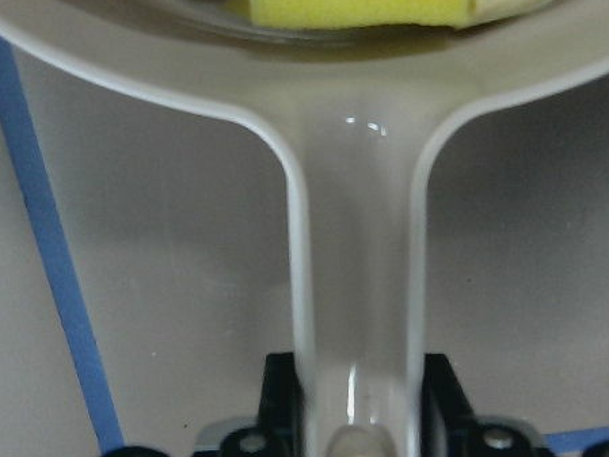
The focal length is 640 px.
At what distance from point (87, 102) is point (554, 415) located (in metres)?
0.20

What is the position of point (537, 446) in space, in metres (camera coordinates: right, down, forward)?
(0.040, 0.037, 0.108)

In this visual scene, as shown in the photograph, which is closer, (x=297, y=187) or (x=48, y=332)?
(x=297, y=187)

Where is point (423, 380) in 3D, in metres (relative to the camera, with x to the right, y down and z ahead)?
(0.027, 0.035, 0.145)

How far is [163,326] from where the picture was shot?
8.69 inches

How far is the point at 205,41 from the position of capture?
0.575 ft

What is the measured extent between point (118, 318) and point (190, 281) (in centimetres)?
2.9

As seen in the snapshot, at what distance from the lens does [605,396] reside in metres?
0.23

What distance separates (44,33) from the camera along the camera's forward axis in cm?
14.0

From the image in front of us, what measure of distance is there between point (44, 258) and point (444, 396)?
0.470 feet

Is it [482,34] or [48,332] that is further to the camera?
[48,332]

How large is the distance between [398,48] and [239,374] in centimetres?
12.5

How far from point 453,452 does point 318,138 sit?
0.247 feet

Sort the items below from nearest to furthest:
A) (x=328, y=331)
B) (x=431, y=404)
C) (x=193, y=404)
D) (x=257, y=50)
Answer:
(x=431, y=404), (x=328, y=331), (x=257, y=50), (x=193, y=404)

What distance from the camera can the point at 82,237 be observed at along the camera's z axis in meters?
0.21

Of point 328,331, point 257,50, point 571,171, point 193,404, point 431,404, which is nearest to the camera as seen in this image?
point 431,404

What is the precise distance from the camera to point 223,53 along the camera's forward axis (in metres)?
0.17

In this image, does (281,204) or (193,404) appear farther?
(193,404)

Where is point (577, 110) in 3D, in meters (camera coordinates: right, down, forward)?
(0.085, -0.037, 0.196)

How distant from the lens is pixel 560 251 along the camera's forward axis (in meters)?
0.21

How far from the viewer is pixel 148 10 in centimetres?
17.9

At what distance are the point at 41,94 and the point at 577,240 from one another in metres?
0.18

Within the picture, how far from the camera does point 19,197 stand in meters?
0.20
